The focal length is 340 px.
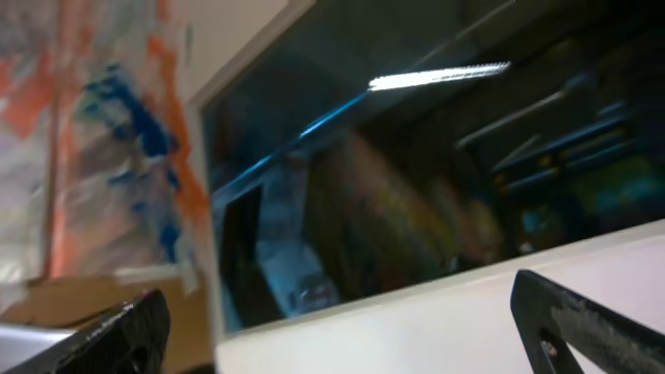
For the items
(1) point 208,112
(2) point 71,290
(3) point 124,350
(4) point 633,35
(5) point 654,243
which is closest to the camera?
(3) point 124,350

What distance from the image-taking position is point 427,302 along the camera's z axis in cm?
66.9

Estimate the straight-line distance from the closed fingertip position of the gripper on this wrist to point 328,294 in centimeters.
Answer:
79.8

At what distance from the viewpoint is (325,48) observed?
92.0cm

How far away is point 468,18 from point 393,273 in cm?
57.1

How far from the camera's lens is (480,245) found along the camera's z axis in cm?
66.2

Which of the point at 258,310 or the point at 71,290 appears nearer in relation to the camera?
the point at 71,290

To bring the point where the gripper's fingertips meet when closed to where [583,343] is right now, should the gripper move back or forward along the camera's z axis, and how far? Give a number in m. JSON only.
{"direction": "back", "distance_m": 0.025}

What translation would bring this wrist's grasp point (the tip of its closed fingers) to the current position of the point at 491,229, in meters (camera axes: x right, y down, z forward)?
(0.316, 0.050, 0.558)

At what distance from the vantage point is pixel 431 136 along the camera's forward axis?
74.3 cm

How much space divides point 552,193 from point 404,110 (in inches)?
13.61

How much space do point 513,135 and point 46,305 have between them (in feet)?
3.60

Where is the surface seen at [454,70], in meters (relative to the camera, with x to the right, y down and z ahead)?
(0.267, -0.246, 0.716)

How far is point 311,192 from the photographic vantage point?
36.73 inches

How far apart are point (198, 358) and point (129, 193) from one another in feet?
1.68

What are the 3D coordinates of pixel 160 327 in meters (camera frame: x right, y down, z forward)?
(-0.045, 0.038, 0.089)

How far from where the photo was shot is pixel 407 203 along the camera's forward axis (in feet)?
2.51

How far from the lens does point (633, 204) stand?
539 millimetres

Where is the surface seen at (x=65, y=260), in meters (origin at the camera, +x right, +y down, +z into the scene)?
(-0.642, 0.182, 0.813)

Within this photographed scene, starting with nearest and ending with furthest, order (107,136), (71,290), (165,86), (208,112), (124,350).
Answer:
(124,350) → (71,290) → (107,136) → (165,86) → (208,112)

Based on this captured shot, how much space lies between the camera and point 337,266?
0.85 metres

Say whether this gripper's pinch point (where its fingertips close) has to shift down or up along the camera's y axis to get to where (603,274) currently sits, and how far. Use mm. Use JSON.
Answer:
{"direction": "down", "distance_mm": 102}

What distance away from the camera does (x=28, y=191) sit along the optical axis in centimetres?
79.1

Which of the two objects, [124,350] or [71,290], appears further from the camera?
[71,290]

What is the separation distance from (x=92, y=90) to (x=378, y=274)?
3.029 ft

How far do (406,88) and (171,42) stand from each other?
876mm

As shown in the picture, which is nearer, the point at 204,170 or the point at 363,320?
the point at 363,320
